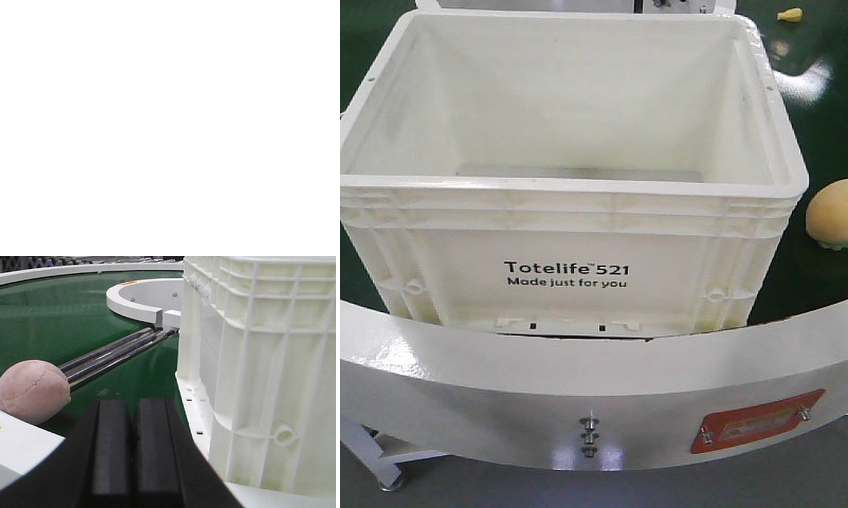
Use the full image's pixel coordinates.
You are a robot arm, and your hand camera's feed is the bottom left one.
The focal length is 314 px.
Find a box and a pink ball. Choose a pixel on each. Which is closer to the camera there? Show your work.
Box: pixel (266, 362), depth ≈ 23.5 cm
Pink ball: pixel (32, 390), depth ≈ 36.7 cm
Depths: 23.5 < 36.7
Closer: box
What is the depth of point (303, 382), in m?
0.237
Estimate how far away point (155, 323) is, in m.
0.778
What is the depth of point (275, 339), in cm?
22.7
